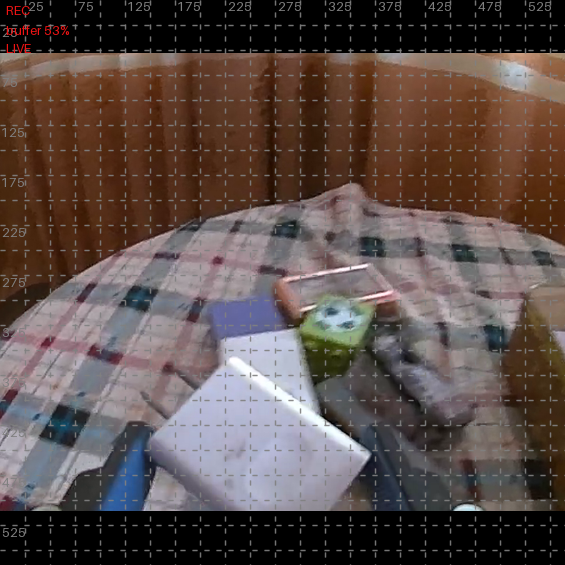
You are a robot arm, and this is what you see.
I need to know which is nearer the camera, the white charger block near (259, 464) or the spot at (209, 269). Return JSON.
{"result": "white charger block near (259, 464)"}
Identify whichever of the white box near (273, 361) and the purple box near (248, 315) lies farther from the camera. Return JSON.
{"result": "purple box"}
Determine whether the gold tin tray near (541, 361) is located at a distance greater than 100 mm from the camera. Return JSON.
{"result": true}
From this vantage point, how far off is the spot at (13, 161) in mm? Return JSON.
{"result_mm": 969}
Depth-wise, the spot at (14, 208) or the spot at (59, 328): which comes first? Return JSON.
{"result": "spot at (59, 328)"}
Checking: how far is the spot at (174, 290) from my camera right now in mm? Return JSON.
{"result_mm": 290}
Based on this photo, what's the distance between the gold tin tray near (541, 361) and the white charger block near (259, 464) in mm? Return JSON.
{"result_mm": 174}
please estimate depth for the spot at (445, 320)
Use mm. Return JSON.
{"result_mm": 276}
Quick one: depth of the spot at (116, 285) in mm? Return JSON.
{"result_mm": 290}
